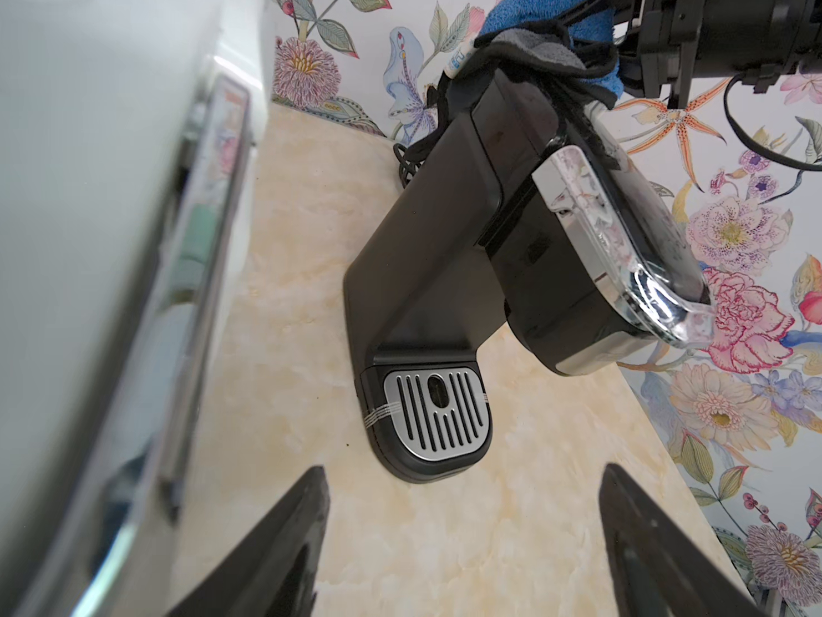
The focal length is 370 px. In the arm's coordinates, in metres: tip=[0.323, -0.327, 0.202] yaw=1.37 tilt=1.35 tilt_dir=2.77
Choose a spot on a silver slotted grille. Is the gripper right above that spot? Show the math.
Silver slotted grille: pixel (440, 426)
Going straight down, the gripper lands at: (255, 602)
Gap right in the image ≈ 0.091 m
Gap up in the image ≈ 0.105 m
Image right, in the arm's axes = (cos(yaw), sin(yaw)) = (cos(1.37), sin(1.37)) = (0.199, 0.980)
Image up, in the arm's axes = (-sin(yaw), cos(yaw)) = (-0.980, 0.199)
Move = gap right × image right + gap up × image up = 0.091 × (0.199, 0.980) + 0.105 × (-0.980, 0.199) = (-0.085, 0.110) m
Goal = tip + move = (0.323, -0.327) + (-0.085, 0.110) = (0.238, -0.217) m
Distance to move = √((-0.085)² + 0.110²) = 0.139 m
Lined up (within 0.02 m)? 0.139 ≥ 0.02, so no
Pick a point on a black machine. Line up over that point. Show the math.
Black machine: pixel (528, 232)
Going straight down, the gripper lands at: (255, 602)
Gap right in the image ≈ 0.039 m
Gap up in the image ≈ 0.127 m
Image right, in the arm's axes = (cos(yaw), sin(yaw)) = (cos(1.37), sin(1.37)) = (0.199, 0.980)
Image up, in the arm's axes = (-sin(yaw), cos(yaw)) = (-0.980, 0.199)
Move = gap right × image right + gap up × image up = 0.039 × (0.199, 0.980) + 0.127 × (-0.980, 0.199) = (-0.117, 0.063) m
Goal = tip + move = (0.323, -0.327) + (-0.117, 0.063) = (0.206, -0.264) m
Distance to move = √((-0.117)² + 0.063²) = 0.133 m
Lined up already (within 0.02 m)? 0.133 ≥ 0.02, so no
